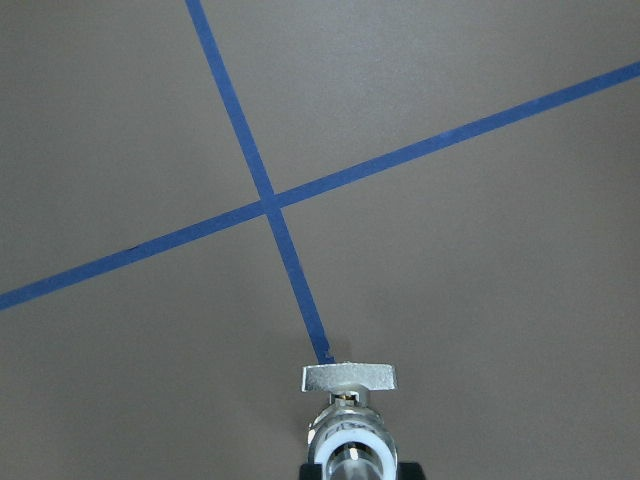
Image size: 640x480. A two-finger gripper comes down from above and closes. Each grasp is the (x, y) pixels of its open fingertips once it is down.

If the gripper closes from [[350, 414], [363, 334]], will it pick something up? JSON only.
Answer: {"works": true}

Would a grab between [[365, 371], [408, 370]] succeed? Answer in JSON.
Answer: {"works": false, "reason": "finger_hits_object"}

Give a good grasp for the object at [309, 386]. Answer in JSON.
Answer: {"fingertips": [[347, 408], [348, 338]]}

